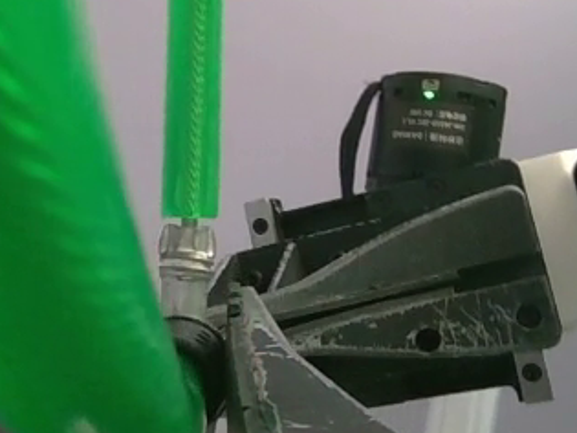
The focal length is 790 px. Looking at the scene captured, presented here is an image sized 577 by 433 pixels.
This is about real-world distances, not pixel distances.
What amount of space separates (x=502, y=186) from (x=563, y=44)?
661 mm

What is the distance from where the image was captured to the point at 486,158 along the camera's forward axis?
0.349 m

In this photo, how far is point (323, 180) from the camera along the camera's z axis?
2.970 feet

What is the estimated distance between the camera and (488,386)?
255 mm

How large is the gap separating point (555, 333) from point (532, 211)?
3.8cm

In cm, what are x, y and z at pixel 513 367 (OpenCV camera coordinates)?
(6.8, 4.6, 25.3)

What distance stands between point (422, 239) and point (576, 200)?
2.18 inches

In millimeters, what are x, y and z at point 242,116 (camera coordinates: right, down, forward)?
(-56, -116, 910)

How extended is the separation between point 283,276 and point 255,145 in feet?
2.188

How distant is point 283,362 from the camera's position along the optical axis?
10.6cm

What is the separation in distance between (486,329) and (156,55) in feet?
2.449

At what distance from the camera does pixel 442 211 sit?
250 millimetres

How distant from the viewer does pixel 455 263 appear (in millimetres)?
248

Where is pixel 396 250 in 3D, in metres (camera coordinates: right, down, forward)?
(0.031, 0.010, 0.242)

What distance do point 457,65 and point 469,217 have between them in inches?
25.78

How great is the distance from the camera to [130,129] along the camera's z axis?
3.086 ft

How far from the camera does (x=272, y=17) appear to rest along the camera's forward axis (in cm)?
89.0

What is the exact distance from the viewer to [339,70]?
0.889 metres
